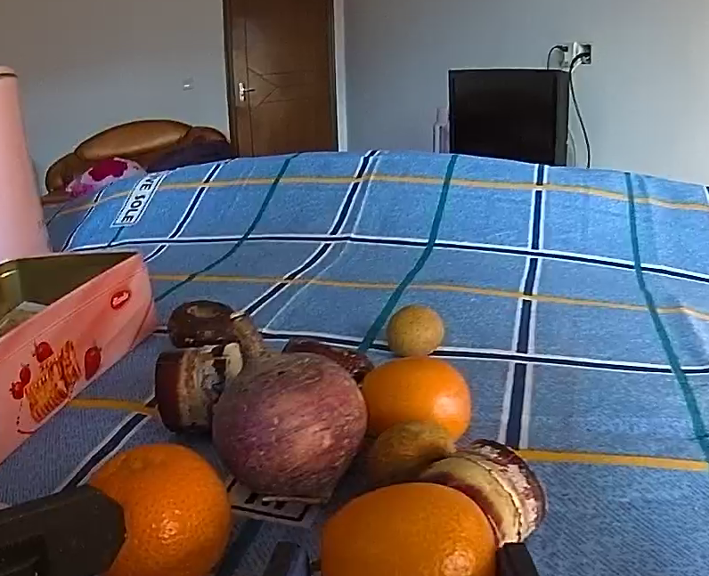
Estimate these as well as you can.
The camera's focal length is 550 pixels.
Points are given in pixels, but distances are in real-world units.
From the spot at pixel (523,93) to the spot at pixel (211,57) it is 3.2 m.
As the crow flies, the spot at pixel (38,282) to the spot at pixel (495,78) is 1.8 m.
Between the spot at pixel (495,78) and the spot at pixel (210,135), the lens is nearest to the spot at pixel (495,78).
